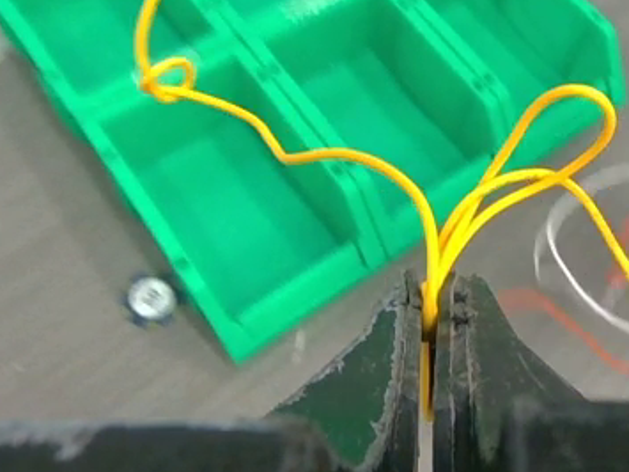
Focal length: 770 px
Taking depth into account, what's the distance between the surface at (525, 41) and the surface at (62, 158)? A rough figure will do. Straight line: 0.38 metres.
What's the z-distance of the surface at (553, 162) from the camera? A rough figure will do. 0.59 metres.
Estimate depth: the surface at (599, 110). A rough figure will do. I'd say 0.58 metres.
What's the distance to the surface at (360, 87) from the camera position? A rough figure will do. 0.62 metres from the camera.
What's the camera's distance to the surface at (491, 339)? A rough figure will do. Looks like 0.10 metres.
Need the farther of the surface at (380, 398) and the surface at (525, 41) from the camera. The surface at (525, 41) sits farther back.
